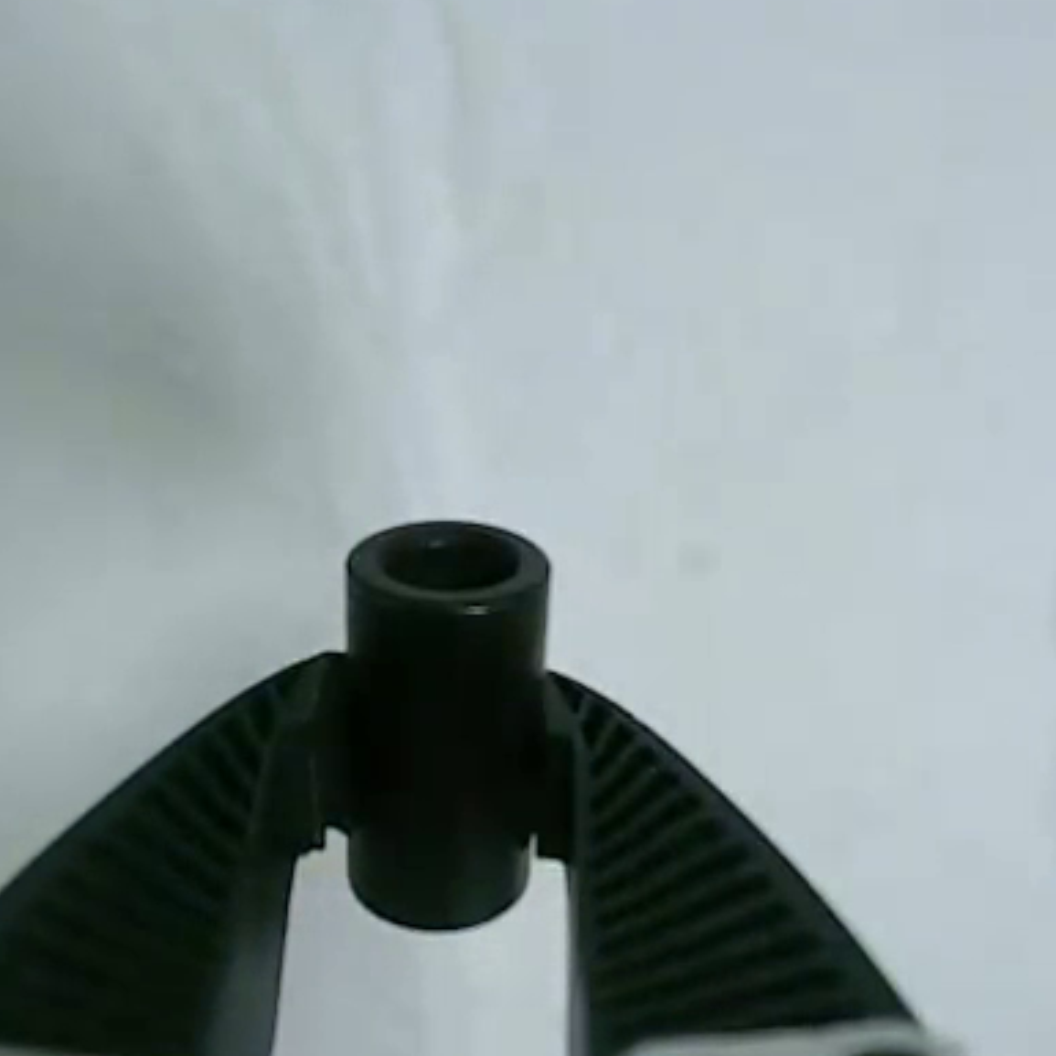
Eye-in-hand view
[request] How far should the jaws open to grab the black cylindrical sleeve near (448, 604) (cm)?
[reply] The black cylindrical sleeve near (448, 604) is roughly 2.0cm across.
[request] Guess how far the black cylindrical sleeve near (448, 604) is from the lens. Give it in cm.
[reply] From where the picture was taken, the black cylindrical sleeve near (448, 604) is about 12.1cm away.
